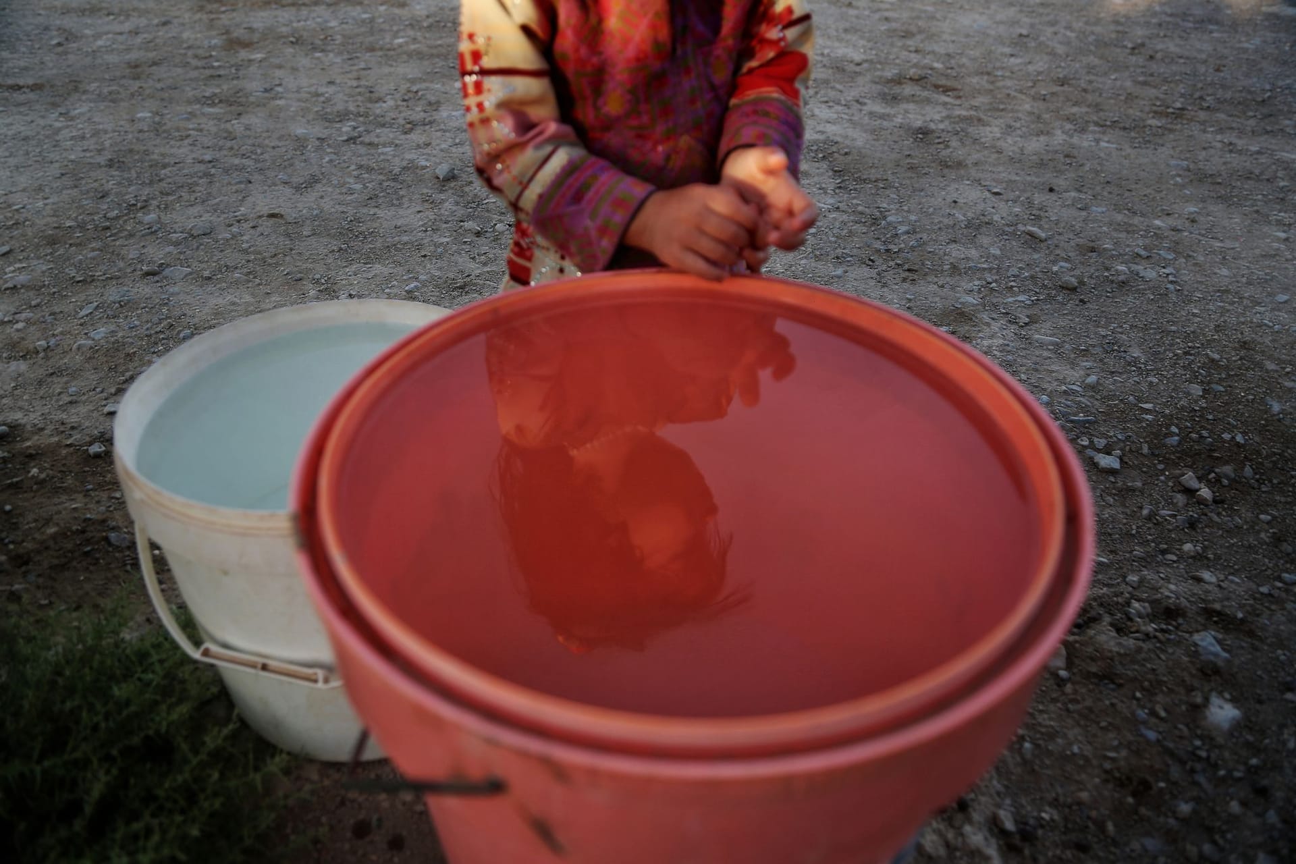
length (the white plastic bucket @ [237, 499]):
31.4 cm.
